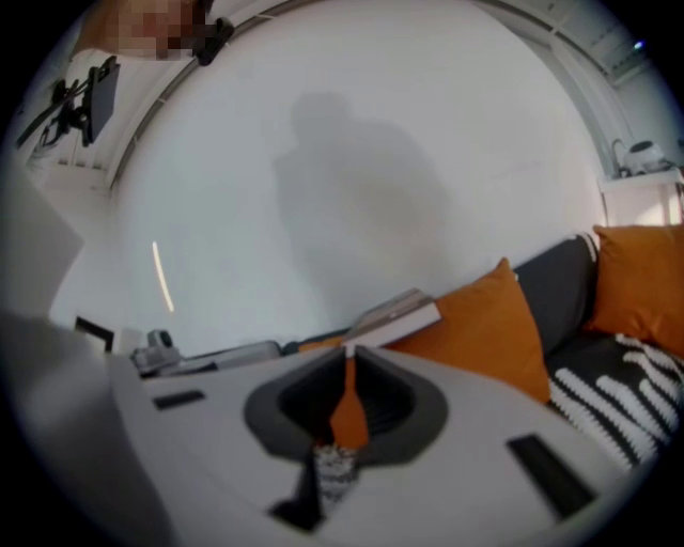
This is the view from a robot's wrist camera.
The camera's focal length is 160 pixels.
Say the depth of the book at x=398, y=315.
Approx. 24.1 centimeters.

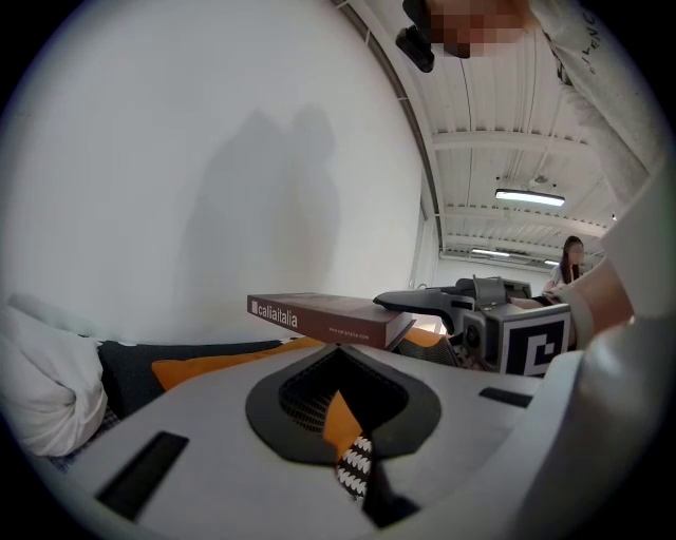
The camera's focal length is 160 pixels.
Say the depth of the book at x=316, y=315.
Approx. 16.3 centimeters.

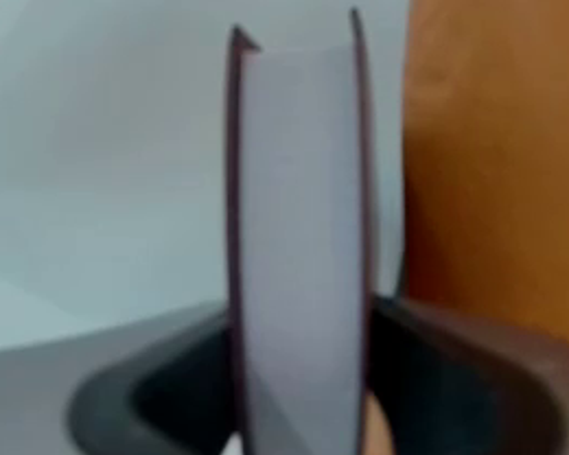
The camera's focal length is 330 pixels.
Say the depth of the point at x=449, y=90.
Approx. 15.5 centimeters.

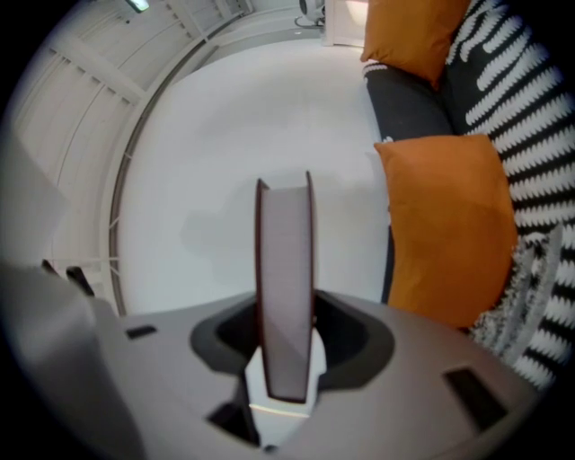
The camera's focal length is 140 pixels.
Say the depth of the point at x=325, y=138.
Approx. 47.3 centimeters.

